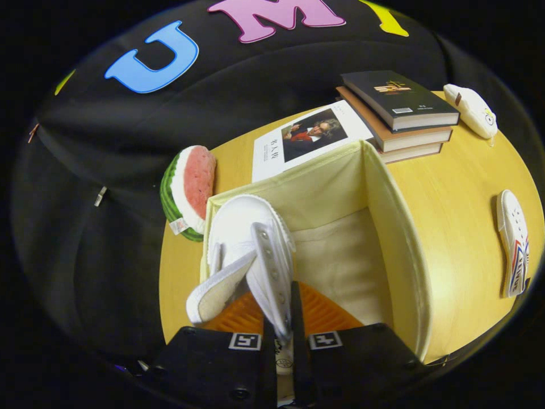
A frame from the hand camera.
Operator: Please report the distance between the lens and point (188, 192). Report lengths in mm.
Robot: I'd estimate 393 mm.
Operator: Find the distance between point (188, 192) and point (177, 230). Report lengths in mm.
Robot: ~103 mm
Operator: Which one is deeper in the image, point (418, 129) or point (177, 230)?
Robot: Point (177, 230) is further away.
Operator: In three-dimensional space, how far apart are point (156, 178) and point (418, 129) in mm?
Robot: approx 977 mm
Operator: I need to know: is point (156, 178) over 500 mm from the camera? Write 1 for yes and 0 for no.
Robot: 1
Operator: How far is point (399, 99) from point (195, 107) in mm?
Robot: ~623 mm
Operator: How much farther off is point (195, 107) than point (399, 99) in mm?
Robot: Roughly 311 mm farther from the camera.
